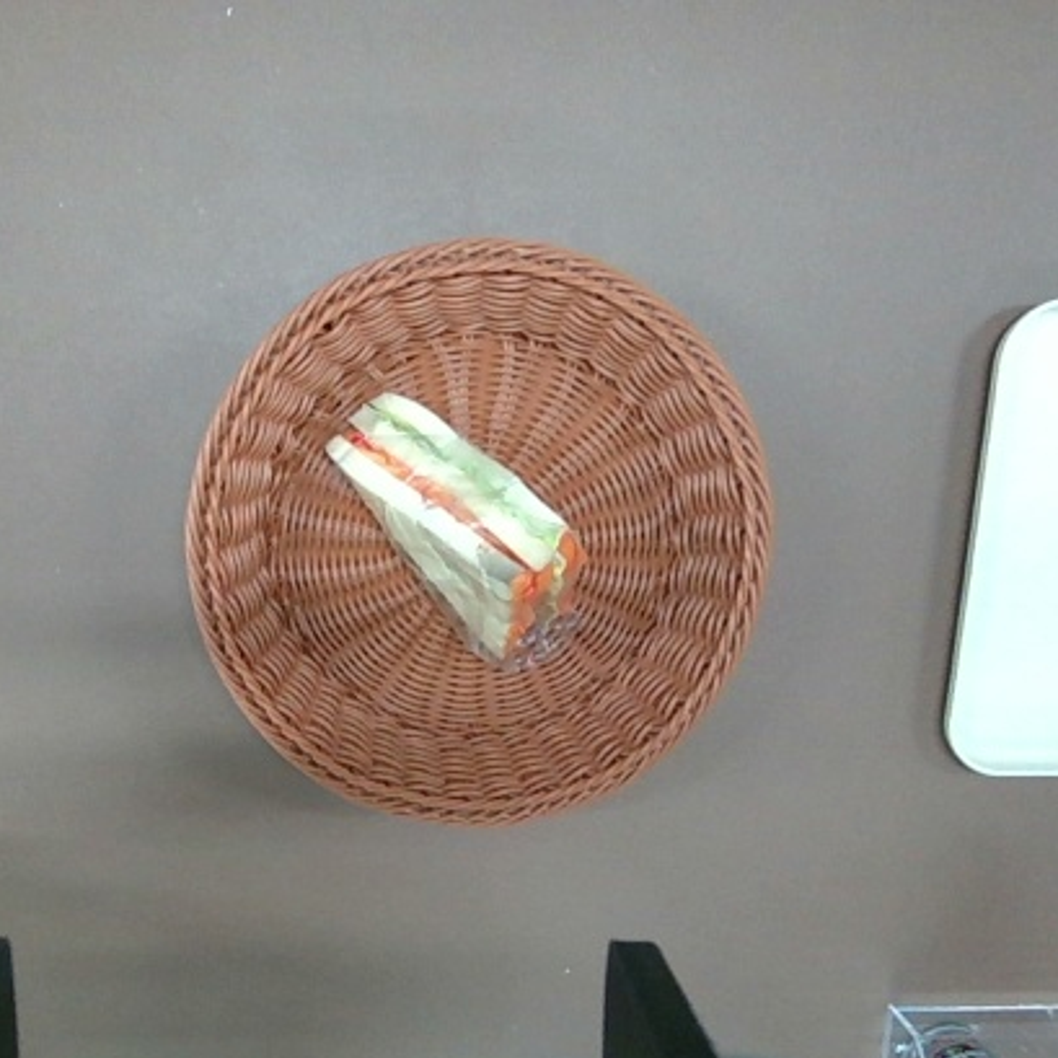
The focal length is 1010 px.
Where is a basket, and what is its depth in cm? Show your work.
Position in the image: (549, 360)
Edges: (412, 817), (544, 247)
Size in pixels = √((544 - 412)² + (817 - 247)²) = 585 px
Physical size ≈ 29.1 cm
Depth = focal length · physical size / size in pixels = 1010 · 29.1 / 585 = 50.2 cm
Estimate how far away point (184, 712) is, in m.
0.58
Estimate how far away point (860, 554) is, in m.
0.56
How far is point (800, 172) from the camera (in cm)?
51.8
